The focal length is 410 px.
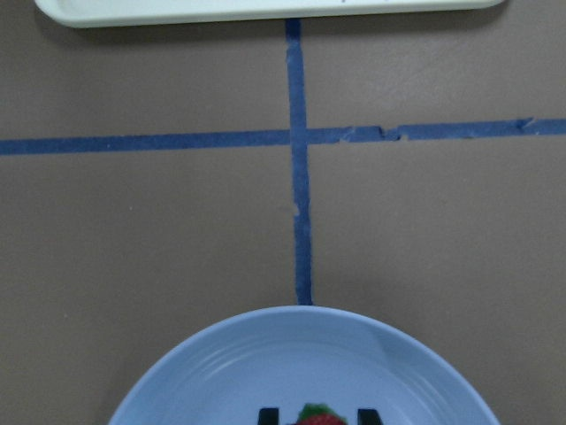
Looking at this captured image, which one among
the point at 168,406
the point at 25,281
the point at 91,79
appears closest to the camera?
the point at 168,406

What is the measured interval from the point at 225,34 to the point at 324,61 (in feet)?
0.213

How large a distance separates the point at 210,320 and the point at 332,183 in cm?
10.5

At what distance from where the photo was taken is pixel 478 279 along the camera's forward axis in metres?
0.229

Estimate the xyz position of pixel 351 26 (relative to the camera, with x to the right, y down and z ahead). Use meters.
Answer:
(0.042, -0.116, 0.257)

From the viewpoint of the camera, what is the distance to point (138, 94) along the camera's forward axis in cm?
25.4

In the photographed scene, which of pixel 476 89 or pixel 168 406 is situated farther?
pixel 476 89

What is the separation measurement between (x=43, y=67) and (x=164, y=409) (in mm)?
222

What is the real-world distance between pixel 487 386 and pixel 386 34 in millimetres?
212

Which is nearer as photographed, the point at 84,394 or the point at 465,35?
the point at 84,394

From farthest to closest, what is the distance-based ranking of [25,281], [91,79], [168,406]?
[91,79] > [25,281] > [168,406]

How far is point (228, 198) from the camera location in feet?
0.790

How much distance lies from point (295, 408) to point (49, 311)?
14.9 cm

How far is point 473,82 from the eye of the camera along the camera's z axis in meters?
0.246

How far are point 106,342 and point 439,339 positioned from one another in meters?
0.186

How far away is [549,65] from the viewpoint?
9.63 inches

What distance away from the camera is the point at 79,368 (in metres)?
0.227

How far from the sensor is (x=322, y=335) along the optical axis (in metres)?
0.221

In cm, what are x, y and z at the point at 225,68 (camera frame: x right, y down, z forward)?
(-3.6, -8.9, 25.5)

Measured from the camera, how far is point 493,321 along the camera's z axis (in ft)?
0.741

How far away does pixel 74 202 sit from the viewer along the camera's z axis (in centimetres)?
24.4

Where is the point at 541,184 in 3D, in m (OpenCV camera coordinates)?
(0.148, -0.015, 0.235)
